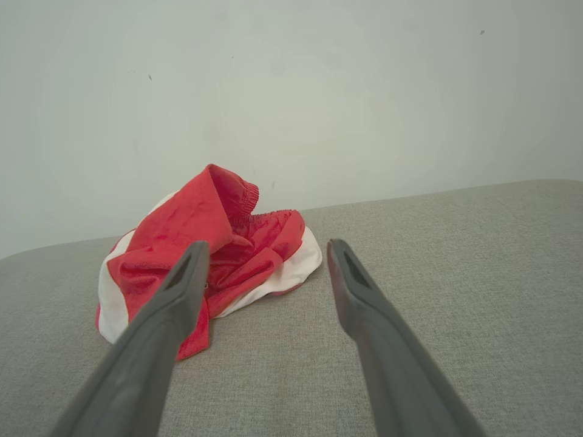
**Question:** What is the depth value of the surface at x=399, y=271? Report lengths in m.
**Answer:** Maybe 0.279 m.

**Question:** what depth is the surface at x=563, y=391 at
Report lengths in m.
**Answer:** Roughly 0.164 m.

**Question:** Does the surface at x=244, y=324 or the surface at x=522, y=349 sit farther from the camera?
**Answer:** The surface at x=244, y=324 lies farther out.

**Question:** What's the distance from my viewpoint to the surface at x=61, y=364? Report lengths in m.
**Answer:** 0.243 m from the camera.

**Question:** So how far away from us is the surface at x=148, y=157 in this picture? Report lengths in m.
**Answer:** 0.635 m, roughly.

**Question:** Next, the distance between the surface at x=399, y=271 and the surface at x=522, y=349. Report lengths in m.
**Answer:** I get 0.108 m.

